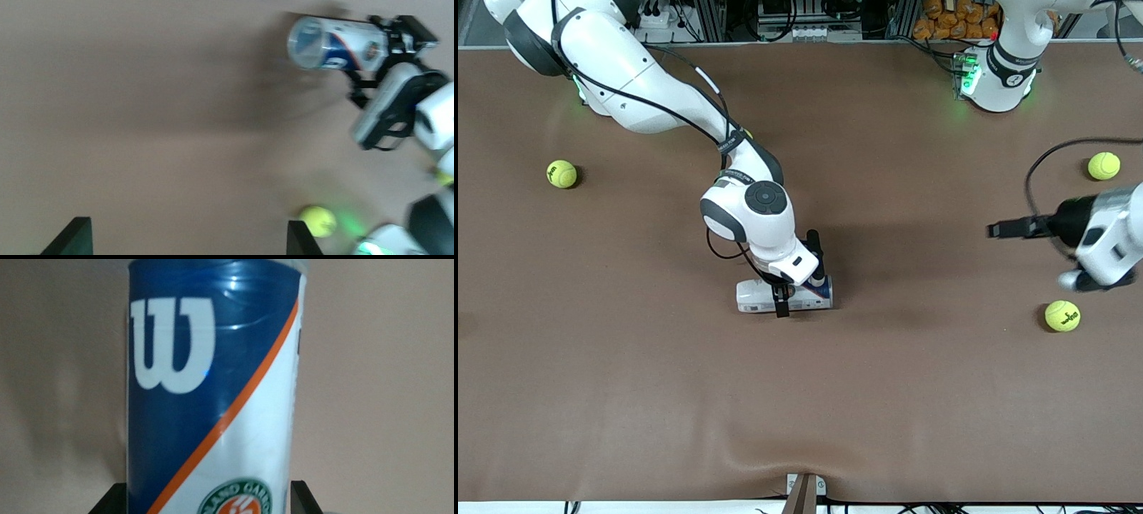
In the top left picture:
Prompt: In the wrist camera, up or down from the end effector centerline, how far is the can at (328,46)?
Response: Roughly 12.5cm up.

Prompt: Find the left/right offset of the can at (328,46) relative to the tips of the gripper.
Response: From here, 15.8cm right.

